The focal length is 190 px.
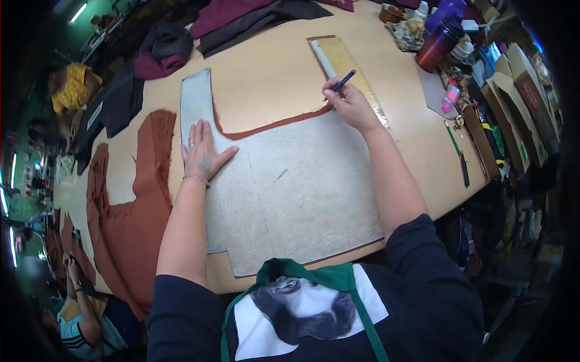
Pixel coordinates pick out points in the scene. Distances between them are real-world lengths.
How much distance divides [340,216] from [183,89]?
0.506m

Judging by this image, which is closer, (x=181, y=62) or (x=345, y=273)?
(x=345, y=273)

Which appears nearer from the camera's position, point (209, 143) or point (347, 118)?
point (347, 118)

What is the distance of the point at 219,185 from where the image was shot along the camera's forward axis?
36.6 centimetres

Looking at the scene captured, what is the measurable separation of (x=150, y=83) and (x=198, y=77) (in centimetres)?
20.6

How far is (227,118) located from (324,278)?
36.7 cm

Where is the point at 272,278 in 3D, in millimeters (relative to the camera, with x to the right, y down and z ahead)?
(-29, 172, 309)

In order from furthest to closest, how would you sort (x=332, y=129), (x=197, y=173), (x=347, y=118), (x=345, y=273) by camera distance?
(x=332, y=129) → (x=197, y=173) → (x=347, y=118) → (x=345, y=273)

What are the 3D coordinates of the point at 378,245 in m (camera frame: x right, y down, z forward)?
(0.182, 0.121, 0.329)

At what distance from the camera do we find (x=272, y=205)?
356mm

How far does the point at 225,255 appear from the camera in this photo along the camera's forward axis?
348 millimetres

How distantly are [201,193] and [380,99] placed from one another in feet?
1.433

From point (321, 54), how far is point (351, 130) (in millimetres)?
226

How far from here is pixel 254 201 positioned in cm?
35.7

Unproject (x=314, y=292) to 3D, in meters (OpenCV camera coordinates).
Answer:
(0.035, 0.143, 0.215)

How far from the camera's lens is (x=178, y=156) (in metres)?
0.380

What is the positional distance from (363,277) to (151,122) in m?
0.562

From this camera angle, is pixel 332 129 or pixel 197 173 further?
pixel 332 129

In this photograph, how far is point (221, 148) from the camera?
37.1 centimetres

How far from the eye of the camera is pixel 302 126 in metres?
0.368

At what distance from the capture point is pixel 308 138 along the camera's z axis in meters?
0.363

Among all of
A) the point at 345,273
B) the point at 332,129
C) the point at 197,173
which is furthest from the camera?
the point at 332,129

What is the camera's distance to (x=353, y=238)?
0.334 m
